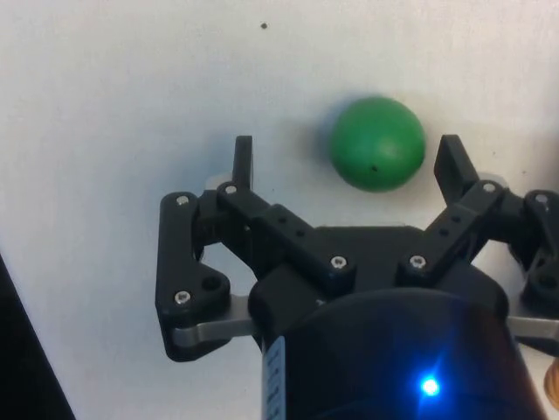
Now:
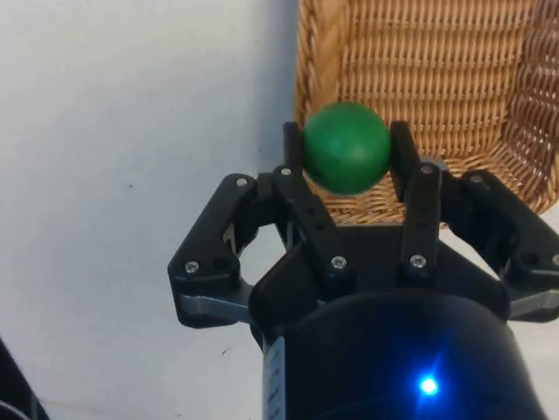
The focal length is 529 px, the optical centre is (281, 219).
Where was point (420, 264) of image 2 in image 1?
moved
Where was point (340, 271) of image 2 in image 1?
moved
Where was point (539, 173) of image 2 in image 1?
out of view
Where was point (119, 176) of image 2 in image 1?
hidden
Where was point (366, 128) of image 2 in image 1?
moved
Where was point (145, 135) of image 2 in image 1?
hidden
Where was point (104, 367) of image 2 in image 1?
out of view
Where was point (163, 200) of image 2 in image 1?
hidden
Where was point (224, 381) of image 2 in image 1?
out of view
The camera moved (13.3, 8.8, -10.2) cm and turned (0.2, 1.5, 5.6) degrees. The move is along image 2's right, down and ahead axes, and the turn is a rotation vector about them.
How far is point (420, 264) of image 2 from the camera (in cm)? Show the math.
In image 1: it moved, so can't triangulate
Depth by eye ≈ 13.5 cm
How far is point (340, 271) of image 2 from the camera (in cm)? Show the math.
In image 1: it moved, so can't triangulate
Depth by eye ≈ 13.4 cm
